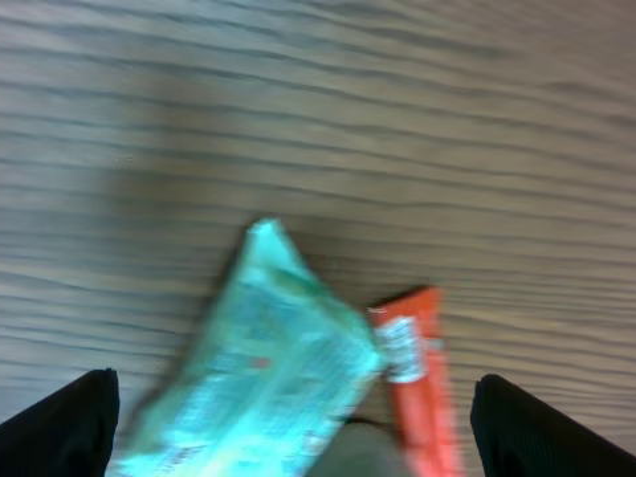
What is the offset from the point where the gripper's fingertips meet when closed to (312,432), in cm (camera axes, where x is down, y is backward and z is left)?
(4.9, -9.0, -0.2)

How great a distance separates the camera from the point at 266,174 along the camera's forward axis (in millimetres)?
167

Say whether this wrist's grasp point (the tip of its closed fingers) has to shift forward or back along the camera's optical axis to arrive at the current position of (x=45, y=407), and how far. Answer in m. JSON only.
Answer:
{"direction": "back", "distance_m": 0.024}

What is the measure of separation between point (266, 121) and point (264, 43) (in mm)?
27

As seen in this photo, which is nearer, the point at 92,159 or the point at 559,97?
the point at 92,159

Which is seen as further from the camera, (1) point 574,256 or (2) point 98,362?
(1) point 574,256

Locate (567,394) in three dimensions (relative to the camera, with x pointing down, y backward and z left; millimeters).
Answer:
(94, -265, -150)

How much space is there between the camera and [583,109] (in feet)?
0.660

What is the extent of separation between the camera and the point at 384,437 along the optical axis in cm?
22.1

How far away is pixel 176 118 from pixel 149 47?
2.5cm

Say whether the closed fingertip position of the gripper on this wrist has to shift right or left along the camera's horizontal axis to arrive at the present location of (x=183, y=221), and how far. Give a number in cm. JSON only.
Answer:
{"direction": "left", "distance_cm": 4.7}

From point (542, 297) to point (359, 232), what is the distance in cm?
11.5

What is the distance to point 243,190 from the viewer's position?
16.6 centimetres

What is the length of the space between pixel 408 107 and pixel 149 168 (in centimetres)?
10.4

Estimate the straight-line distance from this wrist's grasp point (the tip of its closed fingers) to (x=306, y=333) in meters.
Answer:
0.077

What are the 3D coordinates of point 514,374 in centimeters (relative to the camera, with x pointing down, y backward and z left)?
(7.6, -24.5, -11.0)

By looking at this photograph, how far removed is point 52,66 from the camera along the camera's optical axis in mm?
134

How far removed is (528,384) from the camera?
0.252 meters

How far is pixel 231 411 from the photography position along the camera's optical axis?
0.172 meters

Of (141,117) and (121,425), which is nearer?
(141,117)

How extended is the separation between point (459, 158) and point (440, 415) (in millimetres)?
128

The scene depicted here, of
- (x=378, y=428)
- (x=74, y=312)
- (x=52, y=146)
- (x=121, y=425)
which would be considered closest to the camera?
(x=52, y=146)

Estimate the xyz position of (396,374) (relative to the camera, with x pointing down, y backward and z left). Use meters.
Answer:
(0.065, -0.207, -0.038)

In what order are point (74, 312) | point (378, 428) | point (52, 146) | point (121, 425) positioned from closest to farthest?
point (52, 146) < point (74, 312) < point (121, 425) < point (378, 428)

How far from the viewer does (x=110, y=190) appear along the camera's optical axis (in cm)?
15.1

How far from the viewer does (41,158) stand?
0.141 m

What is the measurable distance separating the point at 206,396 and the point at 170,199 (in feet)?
0.259
